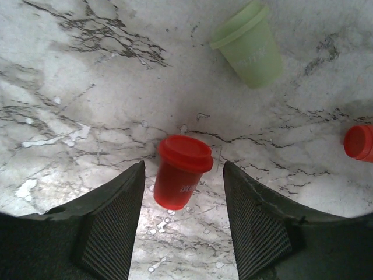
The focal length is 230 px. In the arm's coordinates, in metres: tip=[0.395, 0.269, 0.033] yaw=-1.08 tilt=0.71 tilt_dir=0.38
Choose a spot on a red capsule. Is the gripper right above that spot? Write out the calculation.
Red capsule: pixel (181, 175)
Going straight down, the gripper lands at: (178, 169)
Gap right in the picture ≈ 0.000 m
Gap up in the picture ≈ 0.000 m
Picture right, in the arm's axes = (cos(yaw), sin(yaw)) = (cos(-1.08), sin(-1.08)) = (0.471, -0.882)
Picture up, in the arm's axes = (-sin(yaw), cos(yaw)) = (0.882, 0.471)
Move = gap right × picture right + gap up × picture up = 0.000 × (0.471, -0.882) + 0.000 × (0.882, 0.471) = (0.000, 0.000) m
Target = tip + move = (0.395, 0.269) + (0.000, 0.000) = (0.395, 0.269) m
Length of the move = √(0.000² + 0.000²) = 0.000 m
Lined up (within 0.02 m)? 0.000 < 0.02, so yes
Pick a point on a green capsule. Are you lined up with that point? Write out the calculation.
Green capsule: pixel (247, 43)
Going straight down, the gripper lands at: (178, 169)
Gap right in the picture ≈ 0.037 m
Gap up in the picture ≈ 0.074 m
Picture right, in the arm's axes = (cos(yaw), sin(yaw)) = (cos(-1.08), sin(-1.08)) = (0.471, -0.882)
Picture up, in the arm's axes = (-sin(yaw), cos(yaw)) = (0.882, 0.471)
Move = gap right × picture right + gap up × picture up = 0.037 × (0.471, -0.882) + 0.074 × (0.882, 0.471) = (0.083, 0.002) m
Target = tip + move = (0.395, 0.269) + (0.083, 0.002) = (0.478, 0.271) m
Length of the move = √(0.083² + 0.002²) = 0.083 m
Lined up (within 0.02 m)? 0.083 ≥ 0.02, so no
